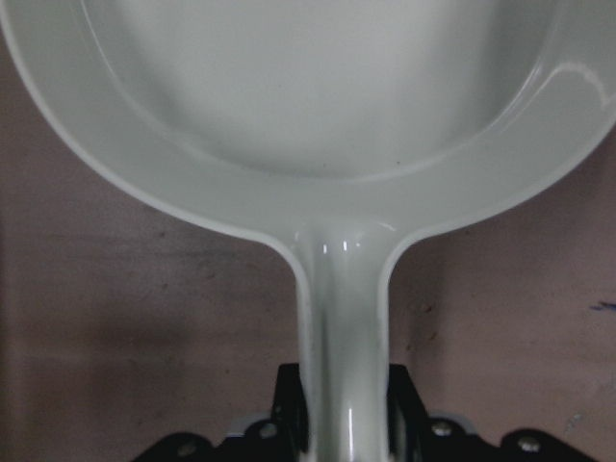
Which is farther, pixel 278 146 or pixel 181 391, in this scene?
pixel 181 391

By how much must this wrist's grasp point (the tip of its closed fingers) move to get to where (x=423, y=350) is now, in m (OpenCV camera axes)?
(0.044, 0.001, 0.059)

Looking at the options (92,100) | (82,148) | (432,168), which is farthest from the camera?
(432,168)

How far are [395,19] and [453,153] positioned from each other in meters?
0.06

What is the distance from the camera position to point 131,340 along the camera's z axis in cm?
21.5

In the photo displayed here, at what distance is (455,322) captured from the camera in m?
0.22

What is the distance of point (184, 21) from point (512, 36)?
132mm

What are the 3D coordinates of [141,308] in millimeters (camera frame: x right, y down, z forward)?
(-80, 37, 212)

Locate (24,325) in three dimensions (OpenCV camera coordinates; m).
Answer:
(-0.136, 0.045, 0.213)

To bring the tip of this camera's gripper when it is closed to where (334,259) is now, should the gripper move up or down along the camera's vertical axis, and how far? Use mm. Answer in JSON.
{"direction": "up", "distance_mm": 48}

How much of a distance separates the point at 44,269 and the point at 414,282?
17.3 cm

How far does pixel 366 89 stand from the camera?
187mm

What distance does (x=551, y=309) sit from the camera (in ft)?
0.71

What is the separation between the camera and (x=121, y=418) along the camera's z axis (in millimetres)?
223

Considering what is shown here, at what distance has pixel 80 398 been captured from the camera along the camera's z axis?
0.724ft

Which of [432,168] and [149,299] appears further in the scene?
[149,299]

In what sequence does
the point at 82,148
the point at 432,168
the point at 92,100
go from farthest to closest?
1. the point at 432,168
2. the point at 92,100
3. the point at 82,148

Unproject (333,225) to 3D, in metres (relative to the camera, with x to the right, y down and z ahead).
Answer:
(0.008, -0.002, 0.157)

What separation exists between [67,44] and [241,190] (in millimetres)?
80

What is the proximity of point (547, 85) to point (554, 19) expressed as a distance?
0.03m

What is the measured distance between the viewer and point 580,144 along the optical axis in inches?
5.66

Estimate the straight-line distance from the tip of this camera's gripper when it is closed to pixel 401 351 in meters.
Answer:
0.07

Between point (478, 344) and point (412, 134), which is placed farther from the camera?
point (478, 344)

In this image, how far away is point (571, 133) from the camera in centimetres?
15.1

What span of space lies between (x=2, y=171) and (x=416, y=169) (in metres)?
0.18

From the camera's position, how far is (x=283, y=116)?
0.615ft

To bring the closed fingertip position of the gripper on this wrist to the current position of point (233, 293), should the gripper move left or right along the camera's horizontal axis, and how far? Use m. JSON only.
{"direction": "left", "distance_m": 0.048}
